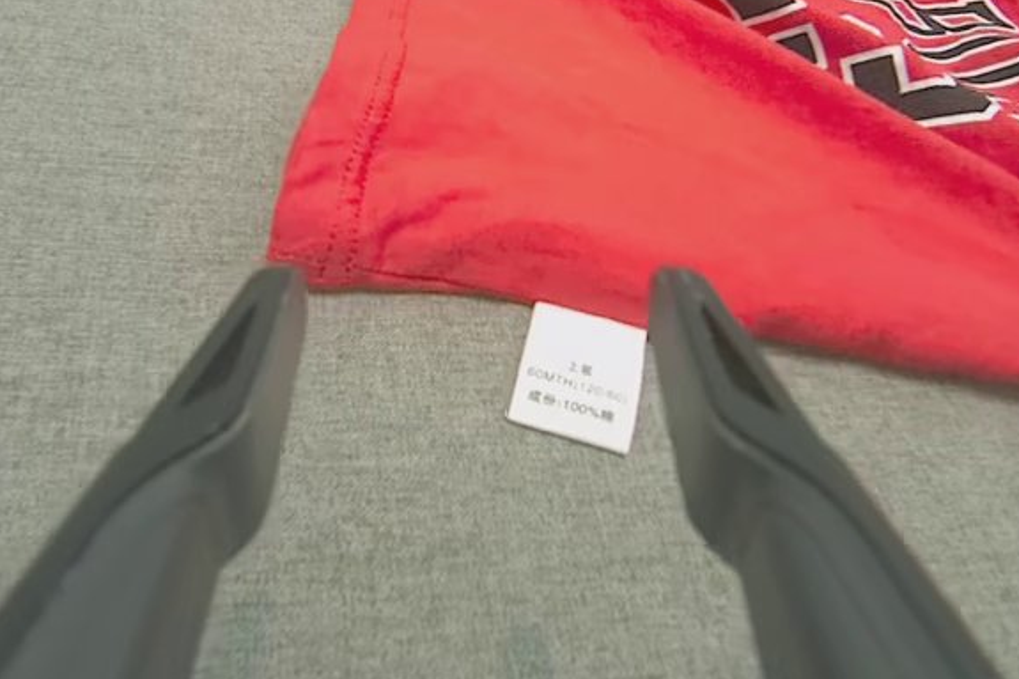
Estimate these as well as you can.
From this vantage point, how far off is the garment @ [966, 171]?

24.8 centimeters.

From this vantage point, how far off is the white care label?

18.9 centimeters.

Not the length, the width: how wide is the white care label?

2.6 centimeters.

